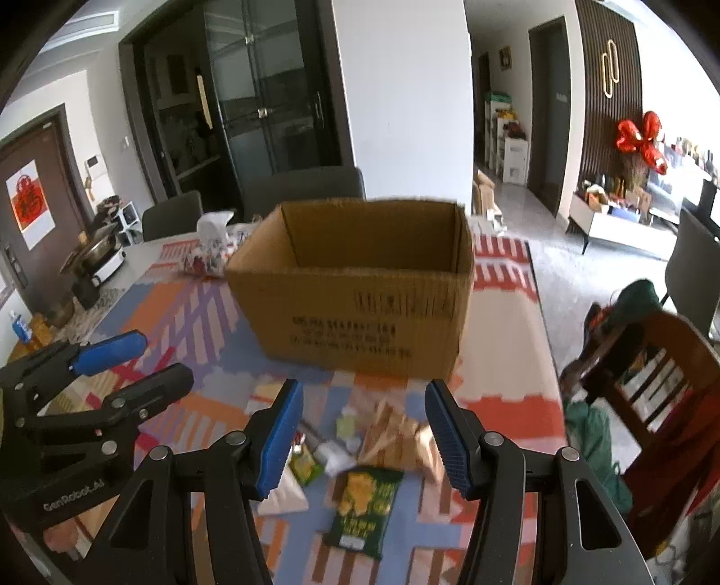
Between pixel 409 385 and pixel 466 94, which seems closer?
pixel 409 385

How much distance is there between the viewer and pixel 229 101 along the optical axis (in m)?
1.132

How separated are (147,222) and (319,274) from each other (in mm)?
1128

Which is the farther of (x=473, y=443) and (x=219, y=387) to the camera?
(x=219, y=387)

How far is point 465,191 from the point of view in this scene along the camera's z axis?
126.0 centimetres

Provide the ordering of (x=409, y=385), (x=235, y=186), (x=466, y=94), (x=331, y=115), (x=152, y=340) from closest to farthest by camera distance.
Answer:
(x=409, y=385) < (x=152, y=340) < (x=466, y=94) < (x=331, y=115) < (x=235, y=186)

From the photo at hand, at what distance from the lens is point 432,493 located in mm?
207

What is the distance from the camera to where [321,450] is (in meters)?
0.237

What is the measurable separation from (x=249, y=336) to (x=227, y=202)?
100.19 inches

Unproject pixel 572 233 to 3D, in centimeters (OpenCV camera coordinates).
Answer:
(183.5, -67.0, 187.0)

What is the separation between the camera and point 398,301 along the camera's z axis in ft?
0.717

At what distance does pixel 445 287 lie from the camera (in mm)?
198

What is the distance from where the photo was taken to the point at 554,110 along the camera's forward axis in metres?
1.779

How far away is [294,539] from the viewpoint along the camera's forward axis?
183mm

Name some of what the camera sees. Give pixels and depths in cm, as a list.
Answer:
- dark green packet [365, 508]: 19.6 cm
- tan packet [395, 436]: 22.4 cm

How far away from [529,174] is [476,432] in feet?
11.739

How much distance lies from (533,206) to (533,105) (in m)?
1.271

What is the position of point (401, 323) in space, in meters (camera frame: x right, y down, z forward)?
(0.032, 0.012, 0.236)
